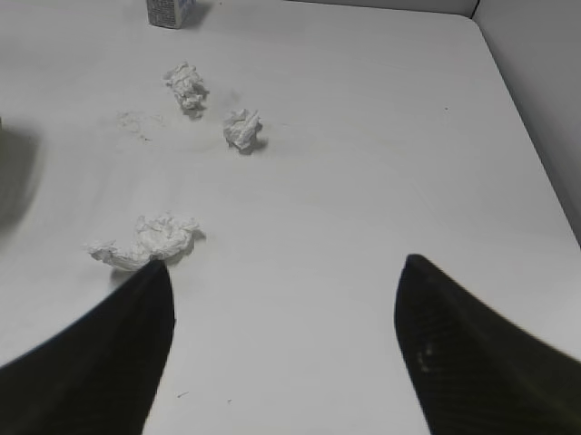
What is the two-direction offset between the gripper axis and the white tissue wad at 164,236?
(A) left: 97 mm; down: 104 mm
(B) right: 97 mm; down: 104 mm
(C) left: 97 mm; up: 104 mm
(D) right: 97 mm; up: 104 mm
A
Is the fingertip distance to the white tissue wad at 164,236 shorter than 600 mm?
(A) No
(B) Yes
B
